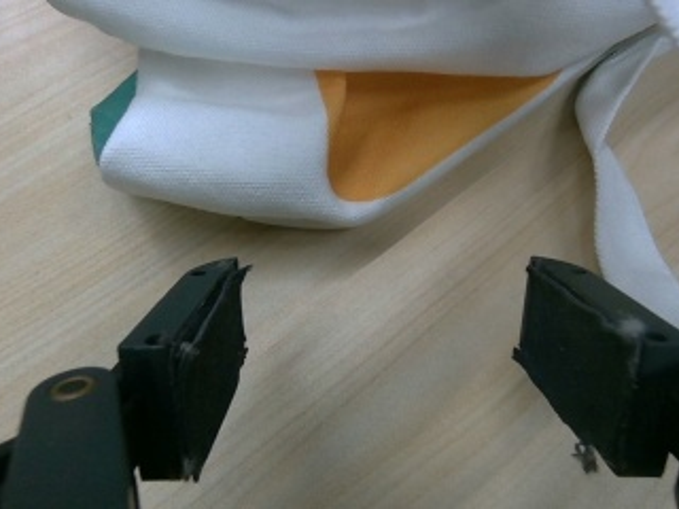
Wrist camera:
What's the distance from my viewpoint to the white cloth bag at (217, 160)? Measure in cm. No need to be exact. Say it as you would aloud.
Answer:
eleven centimetres
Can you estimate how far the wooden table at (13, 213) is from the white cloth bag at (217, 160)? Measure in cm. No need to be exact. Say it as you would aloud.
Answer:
eight centimetres
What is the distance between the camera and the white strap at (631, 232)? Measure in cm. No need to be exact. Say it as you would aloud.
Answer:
fourteen centimetres
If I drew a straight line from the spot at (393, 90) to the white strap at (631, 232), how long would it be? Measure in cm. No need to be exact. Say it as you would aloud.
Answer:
eight centimetres
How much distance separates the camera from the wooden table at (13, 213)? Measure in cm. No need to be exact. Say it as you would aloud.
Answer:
fifteen centimetres
